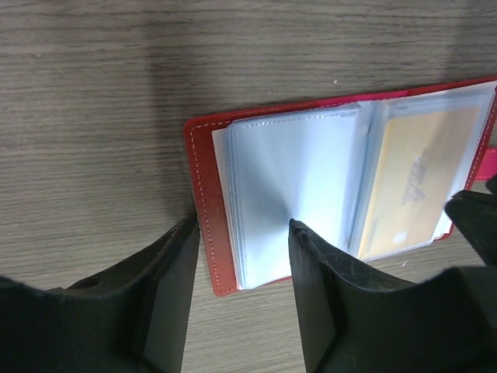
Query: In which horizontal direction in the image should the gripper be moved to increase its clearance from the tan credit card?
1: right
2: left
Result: 2
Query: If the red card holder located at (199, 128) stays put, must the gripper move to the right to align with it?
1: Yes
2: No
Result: 2
